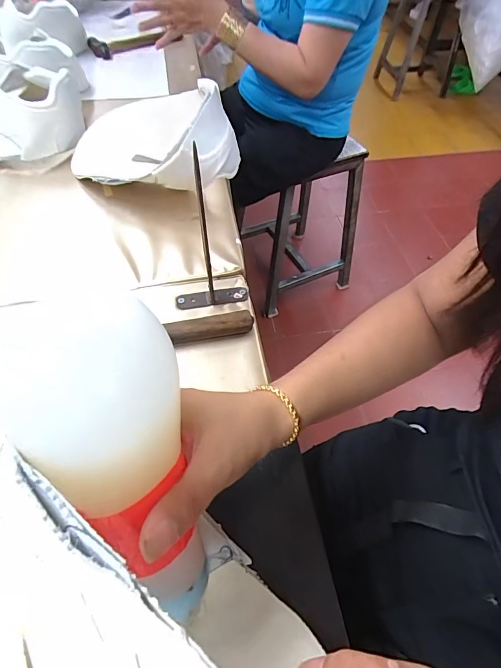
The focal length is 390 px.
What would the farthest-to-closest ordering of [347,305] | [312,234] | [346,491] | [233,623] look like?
1. [312,234]
2. [347,305]
3. [346,491]
4. [233,623]

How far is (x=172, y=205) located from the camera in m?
0.536

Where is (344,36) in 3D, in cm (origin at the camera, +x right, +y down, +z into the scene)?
(17.3, -54.6, 71.4)

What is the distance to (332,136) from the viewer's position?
907mm

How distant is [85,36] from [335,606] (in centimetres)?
107.1

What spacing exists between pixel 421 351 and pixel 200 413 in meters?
0.213

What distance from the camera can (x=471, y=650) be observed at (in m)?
0.276

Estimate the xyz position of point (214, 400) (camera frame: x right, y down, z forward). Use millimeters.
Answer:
(-22, 41, 242)

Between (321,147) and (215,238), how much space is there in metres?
0.564

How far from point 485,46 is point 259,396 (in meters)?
2.329

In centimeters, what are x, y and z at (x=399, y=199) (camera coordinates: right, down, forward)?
(65.7, -59.4, 171.9)

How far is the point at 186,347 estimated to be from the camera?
40.5 centimetres

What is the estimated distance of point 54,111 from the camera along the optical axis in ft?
1.858

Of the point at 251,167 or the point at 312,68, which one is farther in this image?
the point at 251,167

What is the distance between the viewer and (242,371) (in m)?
0.393

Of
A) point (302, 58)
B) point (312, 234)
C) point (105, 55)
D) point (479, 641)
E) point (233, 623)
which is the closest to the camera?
point (233, 623)

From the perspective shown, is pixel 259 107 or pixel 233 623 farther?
pixel 259 107

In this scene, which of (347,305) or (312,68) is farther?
(347,305)

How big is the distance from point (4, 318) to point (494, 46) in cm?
234.2

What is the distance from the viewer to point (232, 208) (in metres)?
0.598

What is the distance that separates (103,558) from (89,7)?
1318 millimetres

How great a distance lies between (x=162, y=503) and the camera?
0.182 metres

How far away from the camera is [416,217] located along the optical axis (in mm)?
1679
